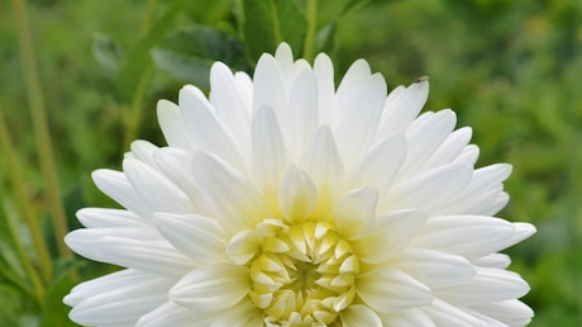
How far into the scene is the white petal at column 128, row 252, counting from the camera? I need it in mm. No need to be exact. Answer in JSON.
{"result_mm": 385}

